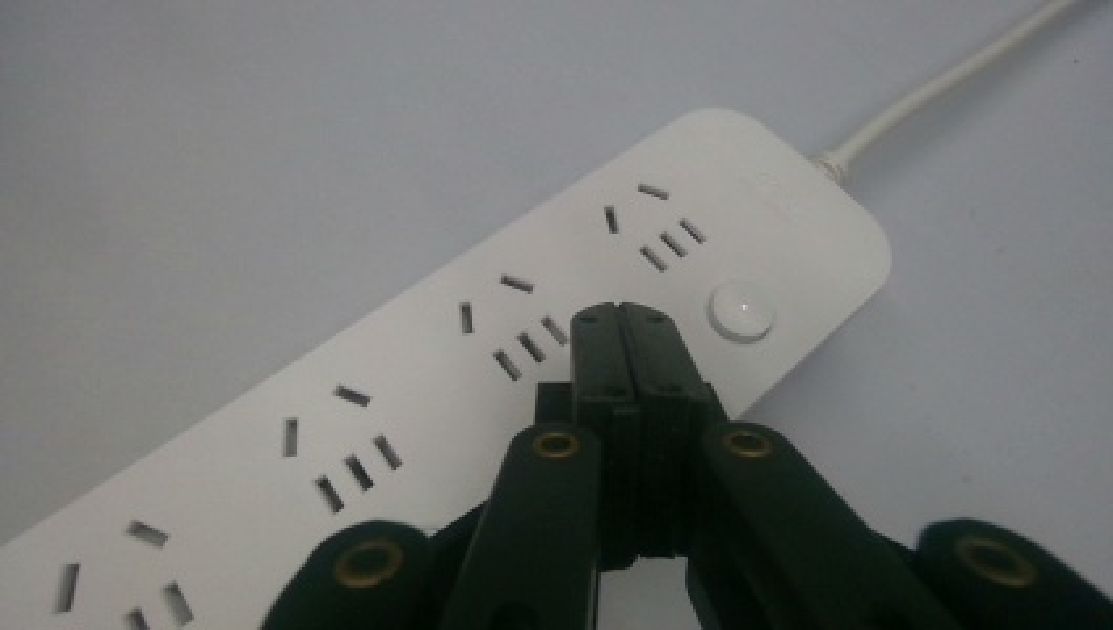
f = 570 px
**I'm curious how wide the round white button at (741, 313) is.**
1.3 cm

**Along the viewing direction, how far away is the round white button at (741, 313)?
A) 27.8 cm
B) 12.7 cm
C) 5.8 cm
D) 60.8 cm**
B

